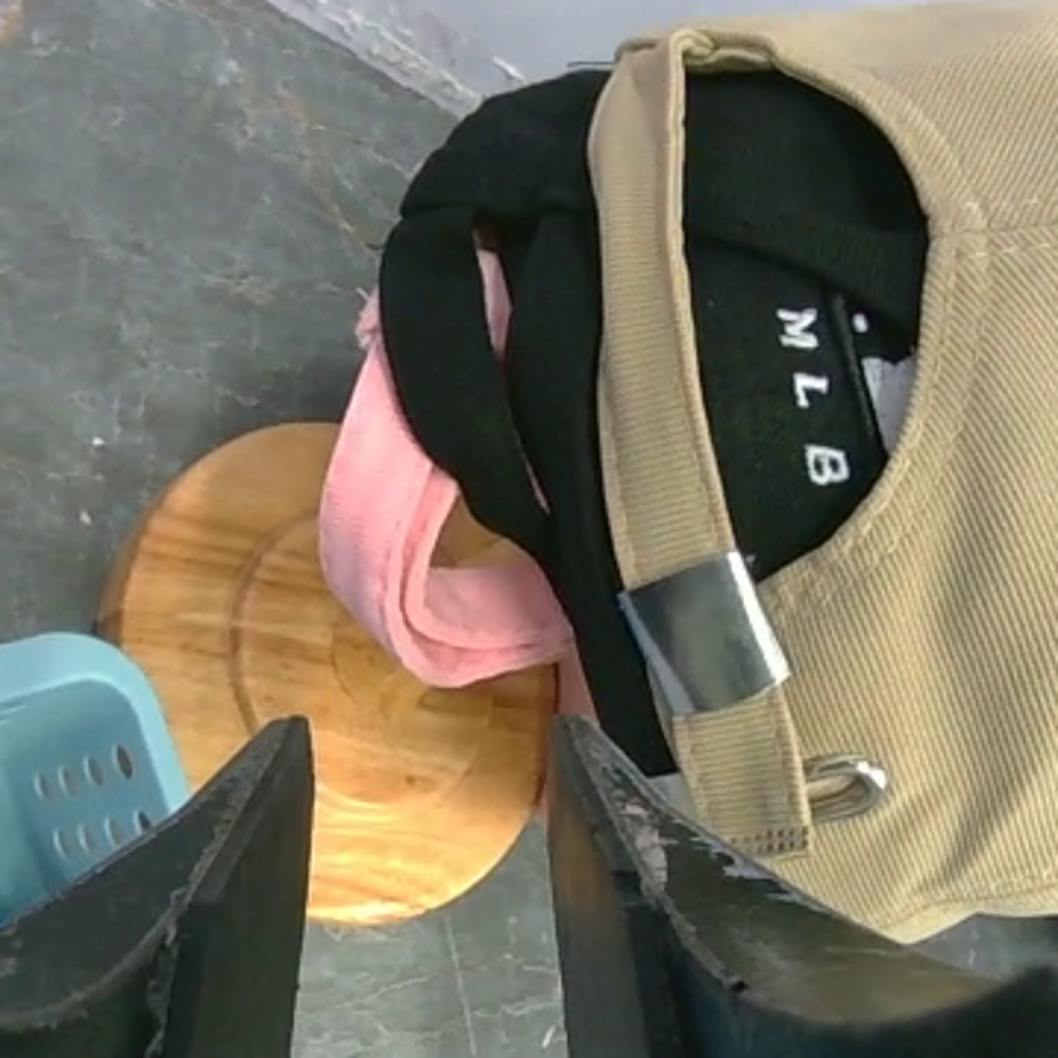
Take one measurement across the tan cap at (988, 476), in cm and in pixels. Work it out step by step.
Physical size ≈ 14.0 cm
Opposite edges: (972, 5), (1003, 912)
Size in pixels = √((1003 - 972)² + (912 - 5)²) = 908 px
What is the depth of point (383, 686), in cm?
33.9
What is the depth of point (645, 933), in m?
0.081
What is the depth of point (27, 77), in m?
0.352
